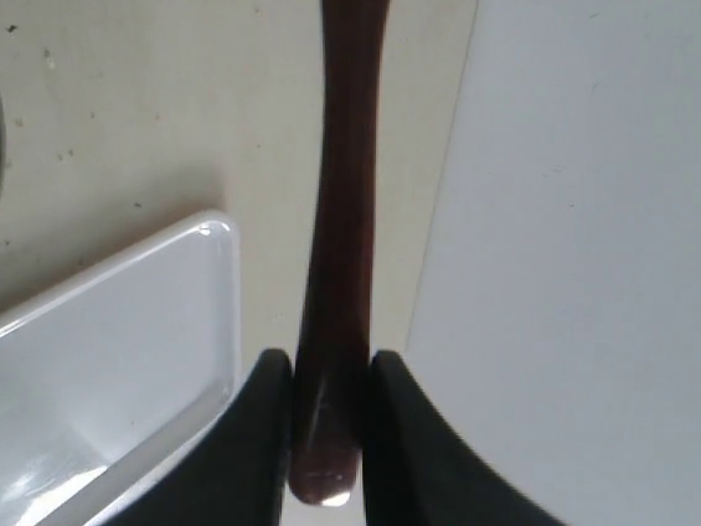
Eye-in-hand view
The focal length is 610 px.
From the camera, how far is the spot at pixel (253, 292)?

approximately 427 millimetres

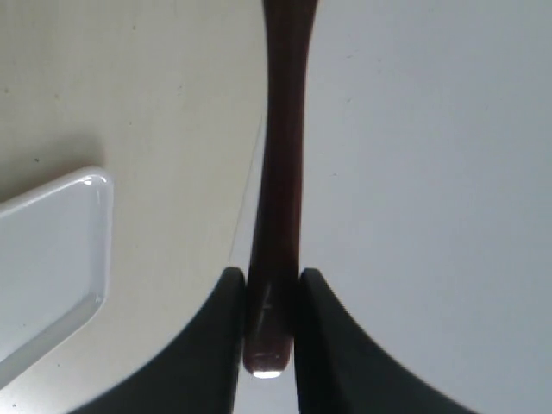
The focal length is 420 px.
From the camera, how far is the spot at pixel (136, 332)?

approximately 571 millimetres

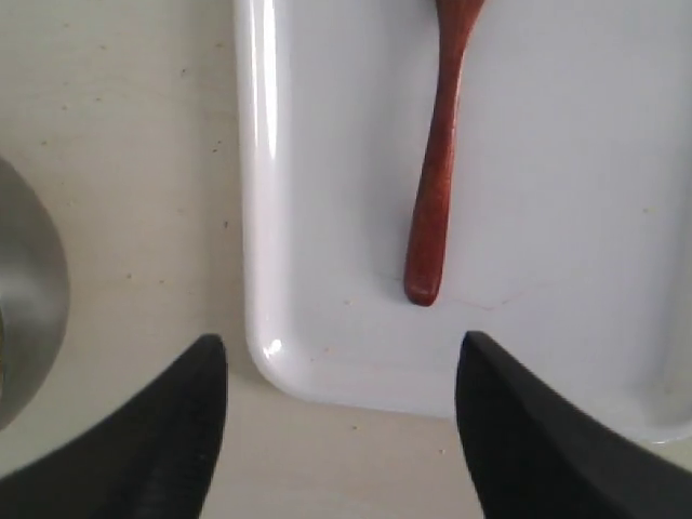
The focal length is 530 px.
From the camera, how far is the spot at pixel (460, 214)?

approximately 219 millimetres

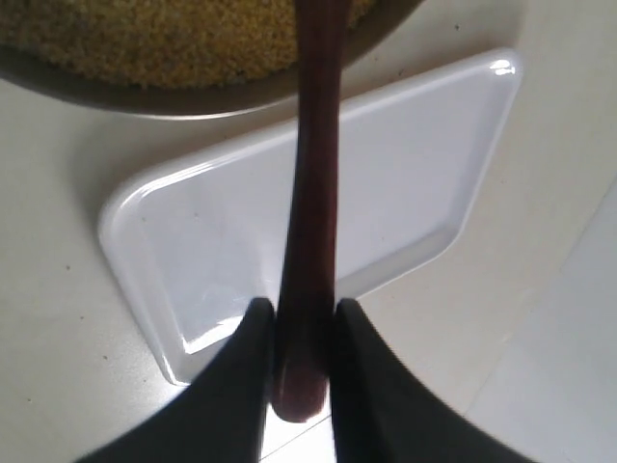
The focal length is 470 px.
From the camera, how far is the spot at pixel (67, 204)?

approximately 201 millimetres

